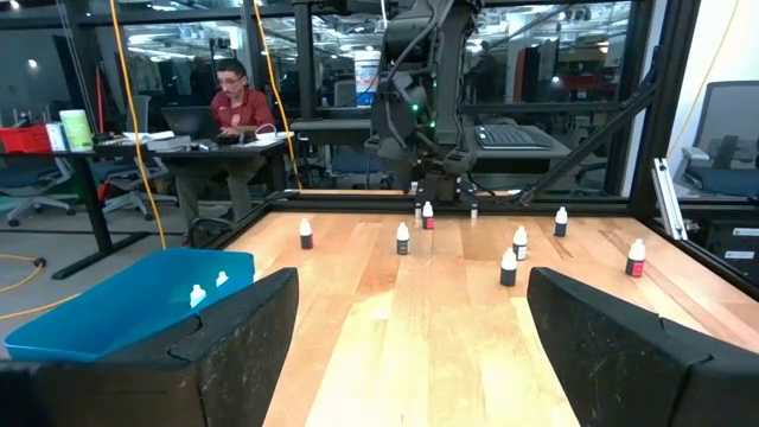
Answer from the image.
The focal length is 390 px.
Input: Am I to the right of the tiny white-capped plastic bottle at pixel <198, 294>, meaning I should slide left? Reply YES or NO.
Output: YES
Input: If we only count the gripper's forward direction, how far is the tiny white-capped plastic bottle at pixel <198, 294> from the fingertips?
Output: The axial distance from the jaws to the tiny white-capped plastic bottle at pixel <198, 294> is 0.262 m.
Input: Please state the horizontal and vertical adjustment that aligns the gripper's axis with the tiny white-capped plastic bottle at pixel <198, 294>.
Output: The alignment correction needed for the tiny white-capped plastic bottle at pixel <198, 294> in the end effector's frame is 0.210 m left and 0.164 m down.
